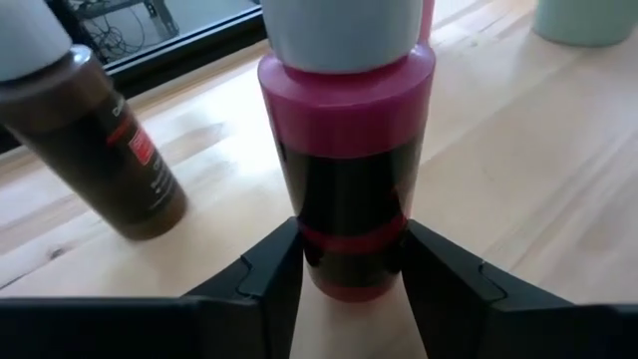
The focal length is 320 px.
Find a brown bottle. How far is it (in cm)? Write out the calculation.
Pixel: (100, 150)
Edges: (41, 159), (114, 86)
Size in the image = √((114 − 41)² + (159 − 86)²) = 103 px
True size ≈ 3.5 cm
Depth = focal length × true size / size in the image = 320 × 3.5 / 103 = 10.9 cm
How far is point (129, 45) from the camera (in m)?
2.514
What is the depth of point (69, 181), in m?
0.120
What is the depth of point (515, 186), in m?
0.151
